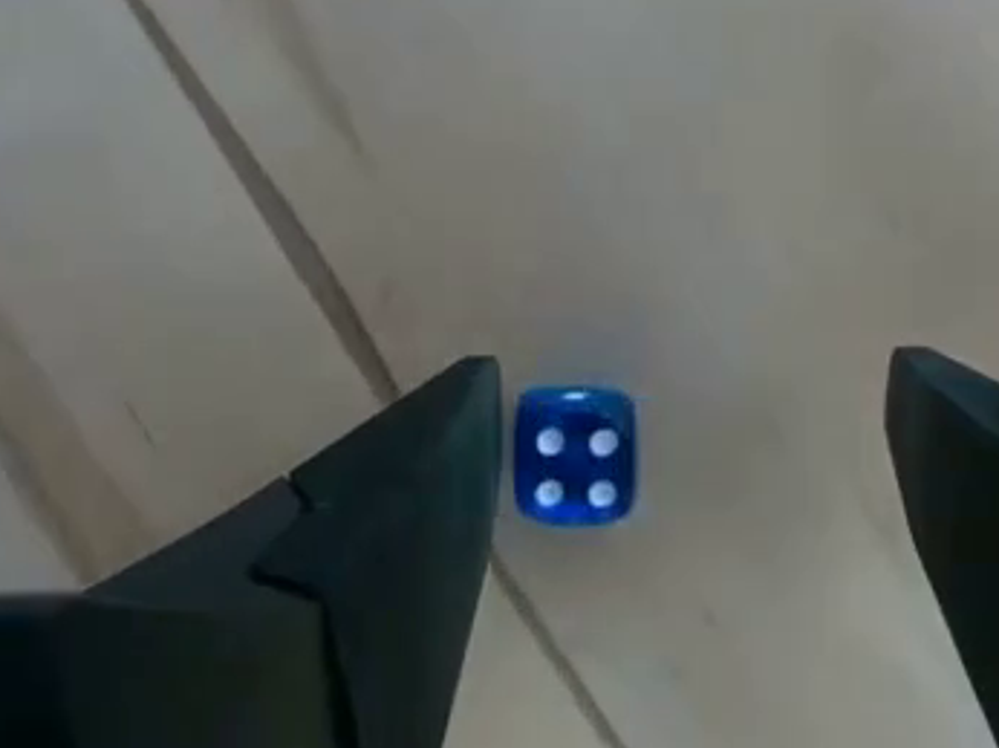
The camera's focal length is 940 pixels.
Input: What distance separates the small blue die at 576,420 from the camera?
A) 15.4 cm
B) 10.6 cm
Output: B
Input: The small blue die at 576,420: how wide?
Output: 1.3 cm
